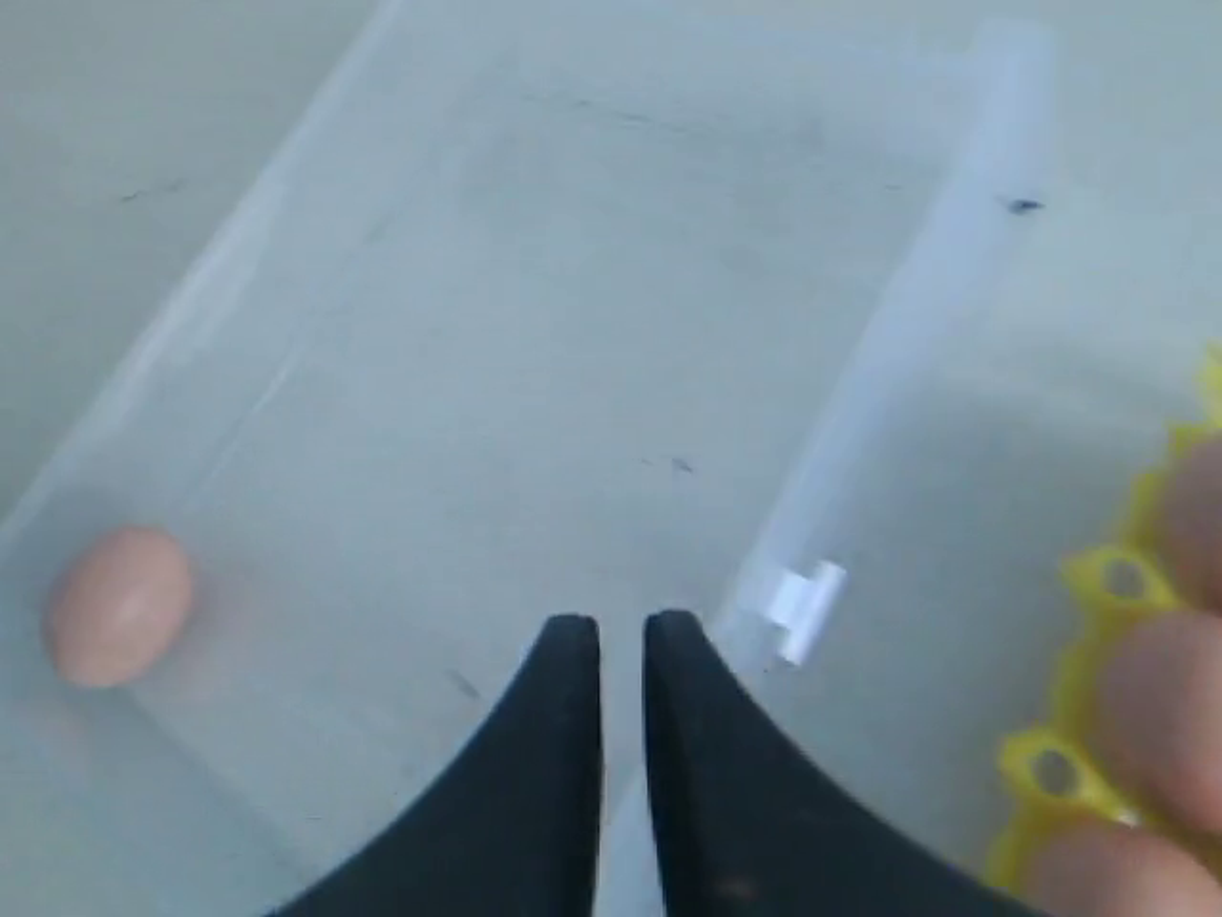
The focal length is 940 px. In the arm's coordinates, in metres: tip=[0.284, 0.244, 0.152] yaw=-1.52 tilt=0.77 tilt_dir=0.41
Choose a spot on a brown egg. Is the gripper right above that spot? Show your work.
Brown egg: at (121, 606)
Spot straight below the gripper: (790, 736)
Offset right in the image ~ -0.205 m
Offset up in the image ~ 0.037 m
Image right, in the arm's axes = (cos(yaw), sin(yaw)) = (cos(-1.52), sin(-1.52)) = (0.051, -0.999)
Image up, in the arm's axes = (-sin(yaw), cos(yaw)) = (0.999, 0.051)
Move = offset right * image right + offset up * image up = -0.205 * (0.051, -0.999) + 0.037 * (0.999, 0.051) = (0.027, 0.207) m
Goal = tip + move = (0.284, 0.244) + (0.027, 0.207) = (0.311, 0.451) m
Distance to move = sqrt(0.027**2 + 0.207**2) = 0.209 m
Lined up (within 0.02 m)? 0.209 >= 0.02, so no
